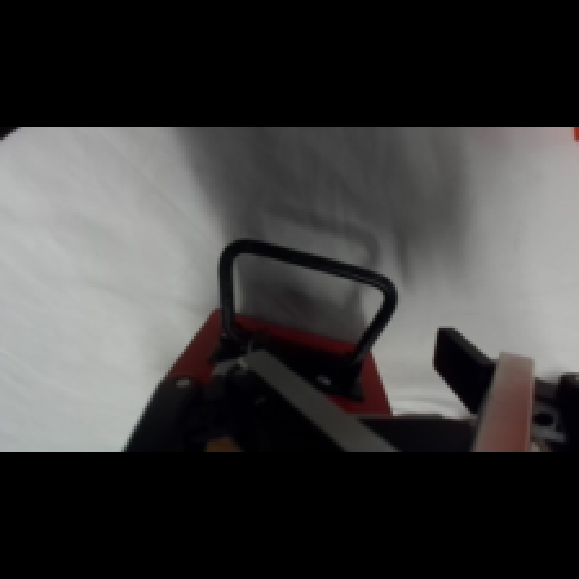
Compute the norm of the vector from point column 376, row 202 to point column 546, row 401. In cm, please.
The distance of point column 376, row 202 from point column 546, row 401 is about 13.3 cm.
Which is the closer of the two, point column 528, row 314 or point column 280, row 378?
Looking at point column 528, row 314 and point column 280, row 378, the camera sits closer to point column 280, row 378.
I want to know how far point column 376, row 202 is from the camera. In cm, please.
Point column 376, row 202 has a depth from the camera of 19.4 cm.
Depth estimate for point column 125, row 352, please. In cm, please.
The distance from the camera to point column 125, row 352 is 25.3 cm.
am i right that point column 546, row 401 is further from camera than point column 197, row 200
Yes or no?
no
